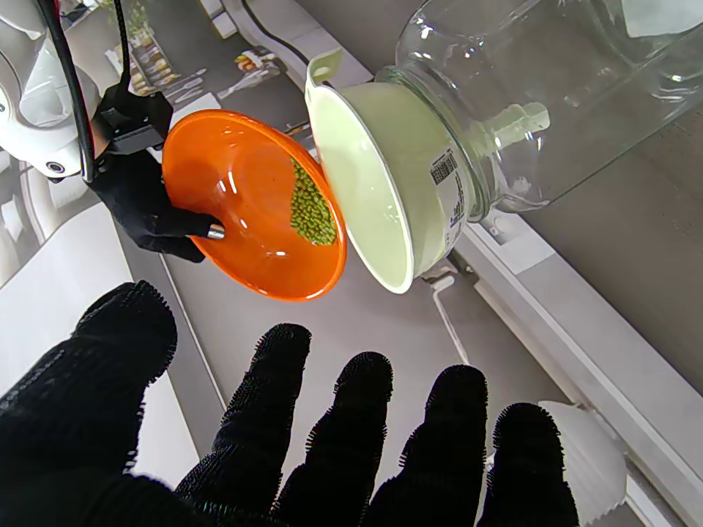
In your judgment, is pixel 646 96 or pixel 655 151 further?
pixel 655 151

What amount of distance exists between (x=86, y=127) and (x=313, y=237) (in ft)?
0.61

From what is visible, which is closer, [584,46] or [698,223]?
[584,46]

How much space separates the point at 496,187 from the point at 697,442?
385 millimetres

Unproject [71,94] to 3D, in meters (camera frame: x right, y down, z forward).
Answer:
(-0.184, -0.111, 0.246)

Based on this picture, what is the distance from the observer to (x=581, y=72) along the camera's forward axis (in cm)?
17.8

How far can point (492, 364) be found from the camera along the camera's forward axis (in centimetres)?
46.2

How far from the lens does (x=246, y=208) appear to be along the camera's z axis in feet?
1.17

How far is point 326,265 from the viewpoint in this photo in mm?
326

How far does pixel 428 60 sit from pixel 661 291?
0.33m

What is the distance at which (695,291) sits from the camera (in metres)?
0.34

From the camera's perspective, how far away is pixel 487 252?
52.1 centimetres

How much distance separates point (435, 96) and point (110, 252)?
543 millimetres

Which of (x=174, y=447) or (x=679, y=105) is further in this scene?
(x=174, y=447)

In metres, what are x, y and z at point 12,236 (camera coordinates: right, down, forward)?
(-0.585, -0.049, 0.625)

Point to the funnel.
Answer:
(383, 184)

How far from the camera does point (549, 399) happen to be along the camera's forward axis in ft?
1.45

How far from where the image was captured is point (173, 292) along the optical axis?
0.53 meters
